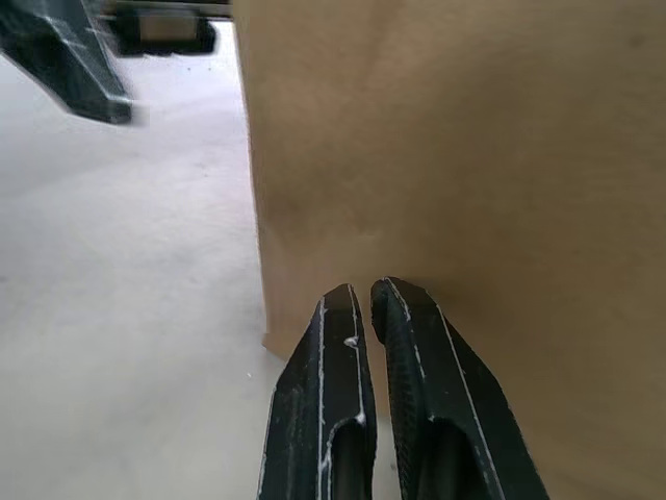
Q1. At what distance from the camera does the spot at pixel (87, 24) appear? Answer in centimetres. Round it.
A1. Looks like 8cm.

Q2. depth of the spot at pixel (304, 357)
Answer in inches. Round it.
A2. 3in, roughly.

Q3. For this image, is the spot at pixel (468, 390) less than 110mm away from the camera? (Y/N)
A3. Y

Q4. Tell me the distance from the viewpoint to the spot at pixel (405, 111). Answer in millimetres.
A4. Approximately 81mm.

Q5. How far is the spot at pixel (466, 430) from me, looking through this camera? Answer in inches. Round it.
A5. It's 2in away.

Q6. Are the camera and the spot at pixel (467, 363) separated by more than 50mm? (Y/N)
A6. Y

